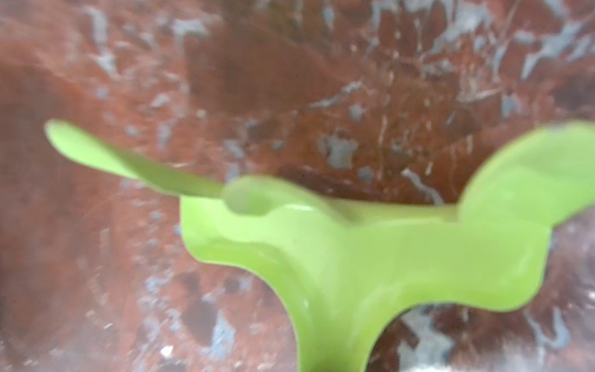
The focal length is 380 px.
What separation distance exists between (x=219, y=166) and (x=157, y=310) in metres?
0.057

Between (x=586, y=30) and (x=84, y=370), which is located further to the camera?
(x=84, y=370)

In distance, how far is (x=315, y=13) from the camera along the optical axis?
0.275ft

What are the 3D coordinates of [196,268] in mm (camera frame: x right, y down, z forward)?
(-30, 24, 117)

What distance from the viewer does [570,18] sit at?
2.60 inches

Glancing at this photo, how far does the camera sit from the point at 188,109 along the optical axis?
0.103 m

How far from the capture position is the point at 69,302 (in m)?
0.146

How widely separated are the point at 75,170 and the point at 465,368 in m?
0.126

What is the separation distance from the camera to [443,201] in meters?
0.082

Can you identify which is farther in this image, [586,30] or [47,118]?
[47,118]

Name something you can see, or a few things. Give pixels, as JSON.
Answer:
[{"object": "green rake", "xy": [354, 255]}]

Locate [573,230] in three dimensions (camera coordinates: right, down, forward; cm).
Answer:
(5.7, 0.9, 7.3)

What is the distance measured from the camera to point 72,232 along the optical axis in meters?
0.134

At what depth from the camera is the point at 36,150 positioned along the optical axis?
12.9 cm

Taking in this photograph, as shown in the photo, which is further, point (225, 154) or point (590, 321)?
point (225, 154)

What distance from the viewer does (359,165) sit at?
88 millimetres

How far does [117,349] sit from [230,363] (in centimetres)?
4.9

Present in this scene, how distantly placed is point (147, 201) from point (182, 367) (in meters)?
0.057
